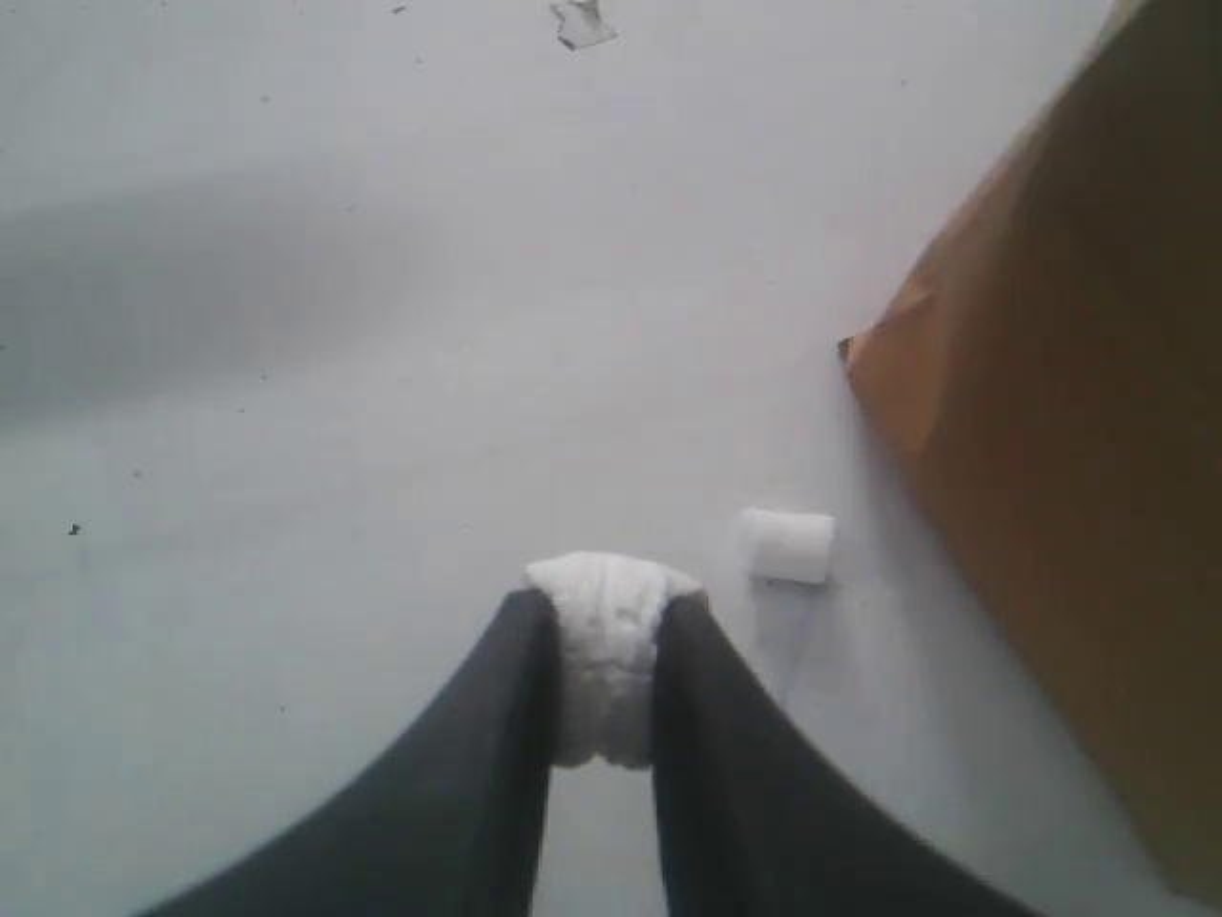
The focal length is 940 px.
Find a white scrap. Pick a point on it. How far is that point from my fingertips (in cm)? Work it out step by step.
Where the fingertips would meet: at (605, 669), depth ≈ 12.0 cm
White scrap: at (608, 591), depth ≈ 12.2 cm
Forward = object depth - fingertip depth = 12.2 - 12.0 = 0.2 cm
Right of the fingertips ≈ 0.0 cm
Down from the fingertips ≈ -1.0 cm
Straight-line distance = √(forward² + right² + down²) = √(0.2² + 0.0² + (-1.0)²) = 1.0 cm
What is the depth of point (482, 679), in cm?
9.3
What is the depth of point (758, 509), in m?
0.317
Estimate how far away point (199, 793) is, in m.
0.281
